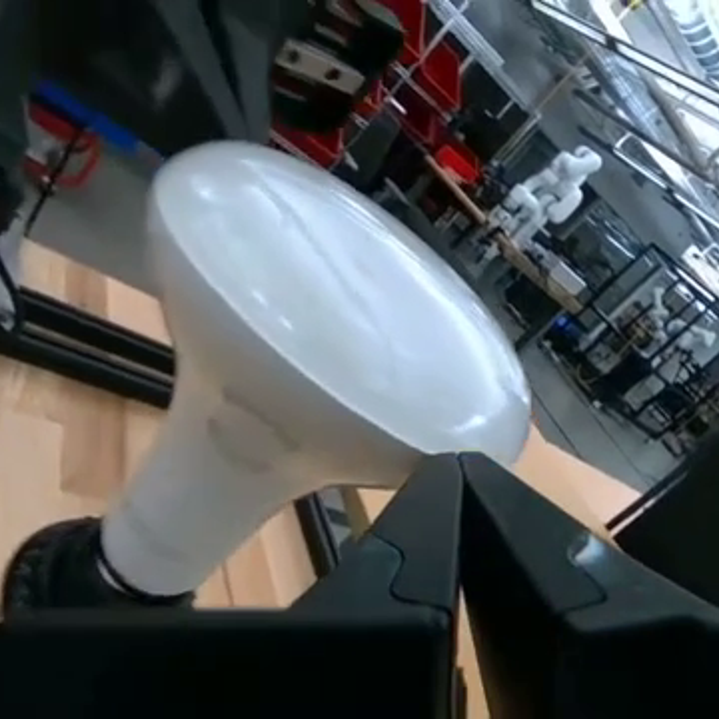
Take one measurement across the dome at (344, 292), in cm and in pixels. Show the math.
Real size ≈ 8.8 cm
Edges: (177, 156), (525, 440)
Size in the image = √((525 − 177)² + (440 − 156)²) = 449 px
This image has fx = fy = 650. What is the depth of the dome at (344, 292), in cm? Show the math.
Distance = focal length × real size / size in the image = 650 × 8.8 / 449 = 12.7 cm
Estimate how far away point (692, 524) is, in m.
1.149
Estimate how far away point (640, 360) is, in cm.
518.1
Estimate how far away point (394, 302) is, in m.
0.129
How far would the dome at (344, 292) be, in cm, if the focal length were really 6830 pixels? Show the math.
Distance = focal length × real size / size in the image = 6830 × 8.8 / 449 = 133.9 cm
